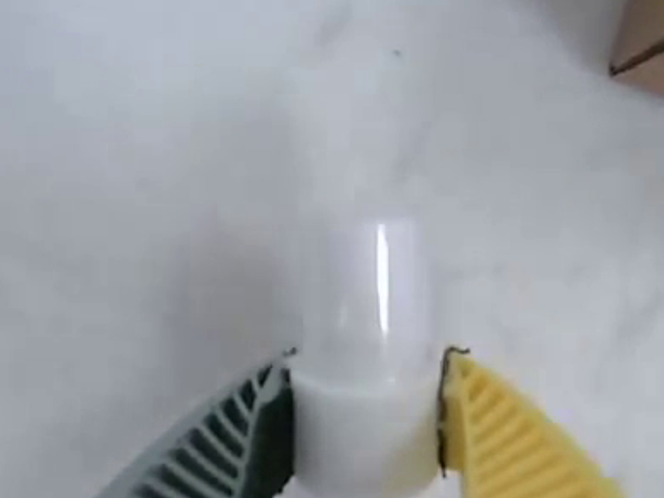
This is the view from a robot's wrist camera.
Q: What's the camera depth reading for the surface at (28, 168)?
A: Approximately 151 mm.
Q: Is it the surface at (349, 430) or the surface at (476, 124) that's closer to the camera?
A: The surface at (349, 430).
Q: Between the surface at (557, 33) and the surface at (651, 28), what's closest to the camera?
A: The surface at (651, 28).
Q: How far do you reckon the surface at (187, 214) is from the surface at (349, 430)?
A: Approximately 58 mm.
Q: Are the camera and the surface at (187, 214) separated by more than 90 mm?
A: Yes.
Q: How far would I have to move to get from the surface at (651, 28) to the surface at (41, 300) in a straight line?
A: Approximately 123 mm.
